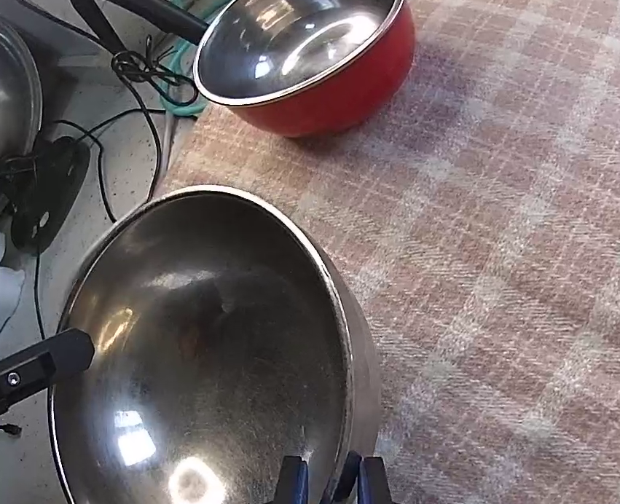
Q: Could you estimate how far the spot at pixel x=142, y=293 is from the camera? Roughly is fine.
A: 18 cm.
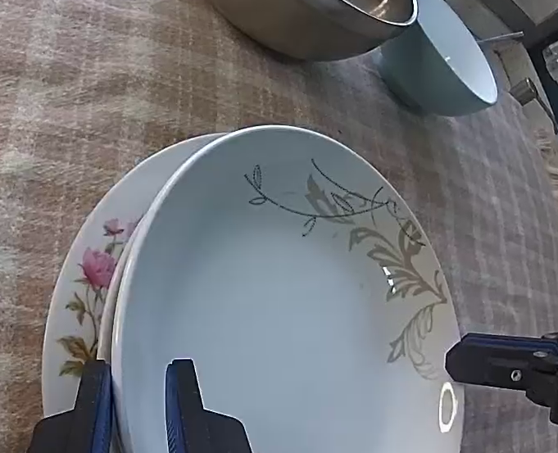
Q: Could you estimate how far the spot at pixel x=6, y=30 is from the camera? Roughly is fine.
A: 19 cm.
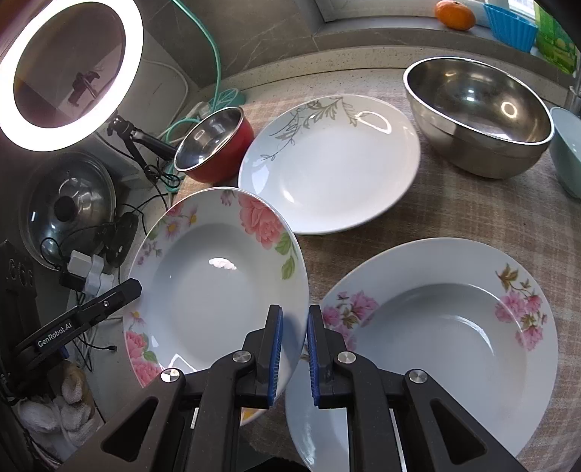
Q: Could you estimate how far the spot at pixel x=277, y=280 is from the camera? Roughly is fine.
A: 14 cm.
